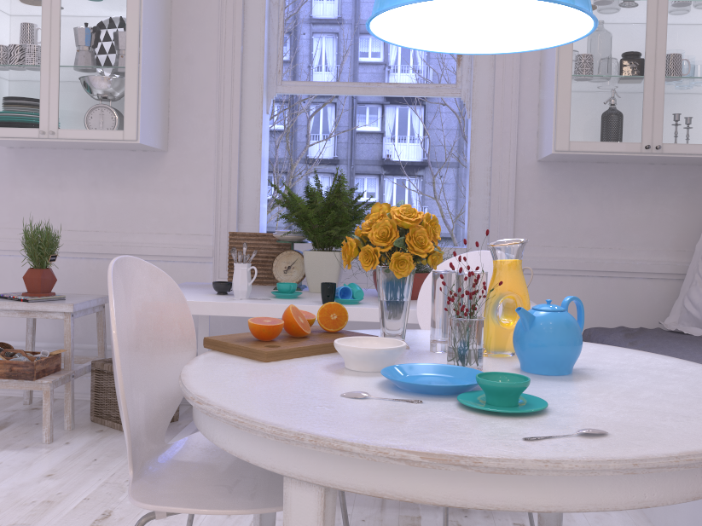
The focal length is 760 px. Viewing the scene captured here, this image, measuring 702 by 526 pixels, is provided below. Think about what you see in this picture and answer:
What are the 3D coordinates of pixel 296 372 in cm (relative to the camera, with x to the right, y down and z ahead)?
(-10, 21, 146)

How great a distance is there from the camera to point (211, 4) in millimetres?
3665

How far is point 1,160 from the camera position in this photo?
3791 millimetres

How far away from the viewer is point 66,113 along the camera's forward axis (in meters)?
3.35

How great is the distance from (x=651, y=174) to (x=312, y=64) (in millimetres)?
1731

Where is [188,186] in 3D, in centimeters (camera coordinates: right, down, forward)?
(-80, -38, 372)

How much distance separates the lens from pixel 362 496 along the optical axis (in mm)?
2563

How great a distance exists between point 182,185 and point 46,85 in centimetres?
76

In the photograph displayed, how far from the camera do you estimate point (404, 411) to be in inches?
47.0

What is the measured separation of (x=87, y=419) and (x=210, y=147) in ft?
4.54

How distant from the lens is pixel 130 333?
4.93ft

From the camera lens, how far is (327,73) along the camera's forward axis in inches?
149

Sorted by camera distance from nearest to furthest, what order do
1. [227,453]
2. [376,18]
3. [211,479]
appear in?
[211,479], [227,453], [376,18]

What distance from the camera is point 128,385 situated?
148cm

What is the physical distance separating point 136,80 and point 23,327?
1424 mm

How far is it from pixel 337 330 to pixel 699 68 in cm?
221

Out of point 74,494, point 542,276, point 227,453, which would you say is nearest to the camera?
point 227,453

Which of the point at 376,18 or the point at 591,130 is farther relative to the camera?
the point at 591,130

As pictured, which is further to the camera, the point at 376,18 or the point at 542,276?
the point at 542,276

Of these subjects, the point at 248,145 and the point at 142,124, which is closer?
the point at 142,124

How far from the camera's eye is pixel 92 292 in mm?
3792

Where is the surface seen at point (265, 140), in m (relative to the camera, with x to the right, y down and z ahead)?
(-0.43, -0.62, 3.81)

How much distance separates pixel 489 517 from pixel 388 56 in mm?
2289
